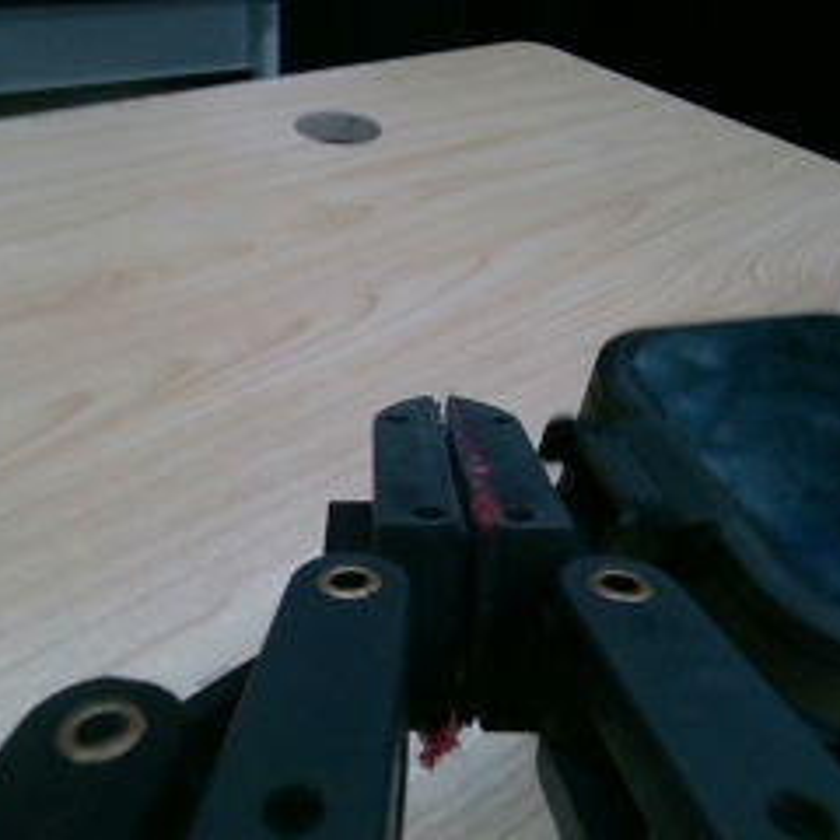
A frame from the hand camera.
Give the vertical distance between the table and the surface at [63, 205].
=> Measured up from the table, the surface at [63, 205] is at 0.0cm.
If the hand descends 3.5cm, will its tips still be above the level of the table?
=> yep
